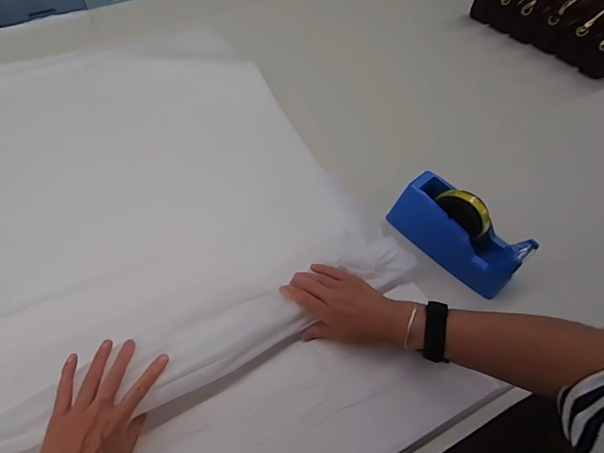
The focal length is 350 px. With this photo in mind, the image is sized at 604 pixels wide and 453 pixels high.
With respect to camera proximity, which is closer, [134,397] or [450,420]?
[134,397]

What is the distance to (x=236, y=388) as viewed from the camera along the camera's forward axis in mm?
483

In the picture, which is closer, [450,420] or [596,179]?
[450,420]

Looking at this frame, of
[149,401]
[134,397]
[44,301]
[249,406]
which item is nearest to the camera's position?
[134,397]

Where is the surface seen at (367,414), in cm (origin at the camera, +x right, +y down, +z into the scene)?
(8.3, 24.6, 46.6)

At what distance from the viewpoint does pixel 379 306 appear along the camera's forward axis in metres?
0.467

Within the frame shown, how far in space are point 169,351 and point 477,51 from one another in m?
1.361

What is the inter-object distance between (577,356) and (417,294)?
0.219 meters

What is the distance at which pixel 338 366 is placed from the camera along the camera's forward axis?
0.489m

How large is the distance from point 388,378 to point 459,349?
0.099 metres

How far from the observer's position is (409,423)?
1.482 ft

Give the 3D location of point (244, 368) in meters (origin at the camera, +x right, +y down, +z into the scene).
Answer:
(-0.085, 0.204, 0.493)

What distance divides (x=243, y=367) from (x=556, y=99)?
1.233 m

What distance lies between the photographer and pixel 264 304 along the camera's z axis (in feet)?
1.679

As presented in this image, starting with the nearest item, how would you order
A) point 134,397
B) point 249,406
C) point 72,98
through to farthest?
point 134,397 → point 249,406 → point 72,98

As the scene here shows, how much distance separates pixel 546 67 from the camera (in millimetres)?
1142

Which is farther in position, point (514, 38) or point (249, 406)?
point (514, 38)

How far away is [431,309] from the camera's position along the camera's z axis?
0.450 m

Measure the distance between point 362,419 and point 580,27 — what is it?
1.136 meters

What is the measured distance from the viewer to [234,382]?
48.5cm

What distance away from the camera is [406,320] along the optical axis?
0.454 metres

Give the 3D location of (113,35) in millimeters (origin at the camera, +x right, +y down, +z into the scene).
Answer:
(-691, -698, 1204)

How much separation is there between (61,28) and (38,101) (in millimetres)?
641
